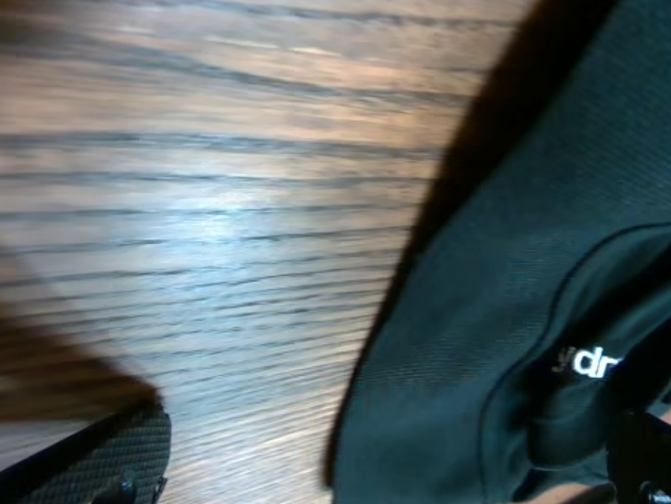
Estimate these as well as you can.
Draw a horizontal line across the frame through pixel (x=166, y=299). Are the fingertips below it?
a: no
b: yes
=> b
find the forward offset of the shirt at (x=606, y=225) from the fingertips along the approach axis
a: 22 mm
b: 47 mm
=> a
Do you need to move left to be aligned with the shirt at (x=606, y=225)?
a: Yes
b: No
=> b
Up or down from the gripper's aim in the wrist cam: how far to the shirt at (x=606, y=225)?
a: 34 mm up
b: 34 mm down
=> a
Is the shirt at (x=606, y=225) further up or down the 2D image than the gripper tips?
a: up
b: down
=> a
